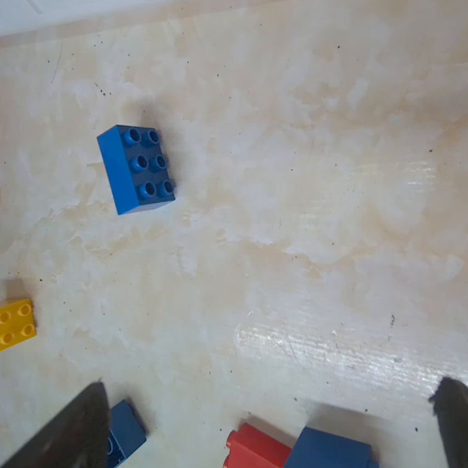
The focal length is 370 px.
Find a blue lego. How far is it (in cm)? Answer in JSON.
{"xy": [130, 145], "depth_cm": 22.5}
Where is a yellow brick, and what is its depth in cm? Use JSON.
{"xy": [1, 326], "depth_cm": 30.0}
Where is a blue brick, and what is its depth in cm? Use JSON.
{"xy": [126, 429], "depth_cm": 26.1}
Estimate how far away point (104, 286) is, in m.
0.28
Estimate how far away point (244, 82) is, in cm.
21.6
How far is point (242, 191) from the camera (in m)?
0.22
